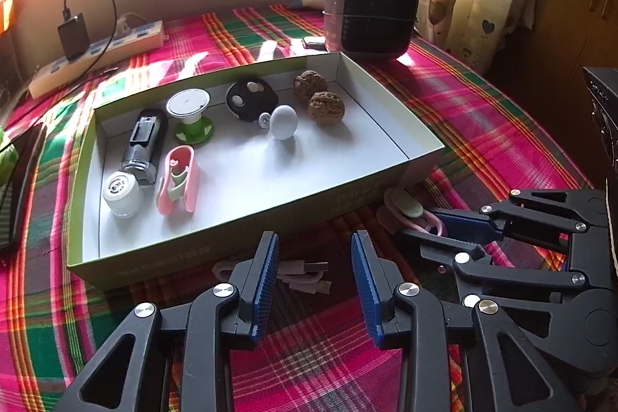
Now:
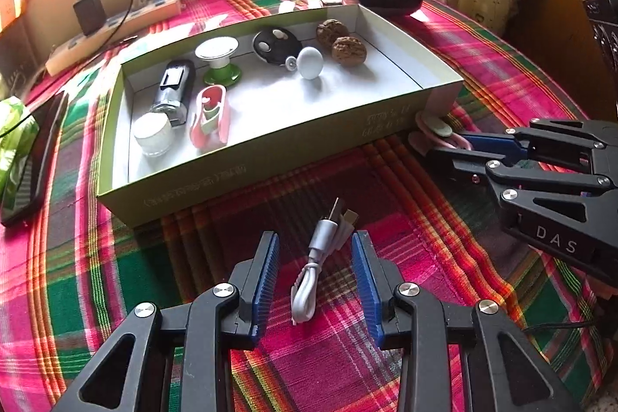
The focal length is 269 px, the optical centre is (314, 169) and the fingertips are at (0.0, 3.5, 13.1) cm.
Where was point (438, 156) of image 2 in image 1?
[409, 235]
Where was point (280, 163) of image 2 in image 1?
[246, 240]
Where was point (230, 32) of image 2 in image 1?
[204, 81]
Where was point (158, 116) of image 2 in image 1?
[127, 178]
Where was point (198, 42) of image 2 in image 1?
[171, 92]
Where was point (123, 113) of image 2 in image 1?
[94, 166]
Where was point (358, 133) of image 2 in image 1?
[327, 211]
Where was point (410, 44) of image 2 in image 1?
[391, 102]
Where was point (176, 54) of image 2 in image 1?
[149, 102]
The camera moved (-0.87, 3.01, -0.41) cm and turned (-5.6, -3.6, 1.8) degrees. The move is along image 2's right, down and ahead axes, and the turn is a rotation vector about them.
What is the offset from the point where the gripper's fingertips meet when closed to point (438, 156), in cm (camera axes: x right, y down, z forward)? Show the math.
In image 1: (409, 235)
Lens distortion: too large to triangulate
Estimated depth: about 14.9 cm
Right of the camera: about 7.4 cm
Down from the camera: about -0.8 cm
From the fingertips = (right, down, depth) - fingertips = (7.4, -0.8, 14.9) - (0.0, 3.5, 13.1) = (7.4, -4.3, 1.8) cm
If I closed now, would that point be between the fingertips? no
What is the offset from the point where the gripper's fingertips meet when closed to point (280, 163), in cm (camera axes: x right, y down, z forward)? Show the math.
In image 1: (246, 240)
Lens distortion: too large to triangulate
Estimated depth: about 14.6 cm
Right of the camera = (x - centre x) * depth / focal length = (280 - 314) * 14.6 / 269 = -1.8 cm
Down from the camera = (y - centre y) * depth / focal length = (163 - 169) * 14.6 / 269 = -0.3 cm
From the fingertips = (right, down, depth) - fingertips = (-1.8, -0.3, 14.6) - (0.0, 3.5, 13.1) = (-1.8, -3.8, 1.5) cm
If I closed now, would that point be between the fingertips? no
